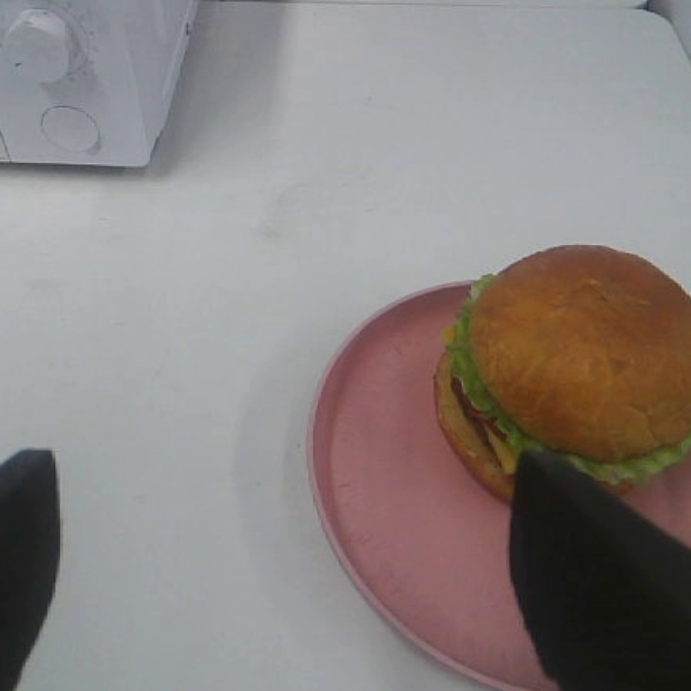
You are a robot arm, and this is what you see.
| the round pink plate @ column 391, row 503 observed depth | 14.5 inches |
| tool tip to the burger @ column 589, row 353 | 8.6 inches |
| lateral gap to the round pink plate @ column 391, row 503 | 2.1 inches to the right |
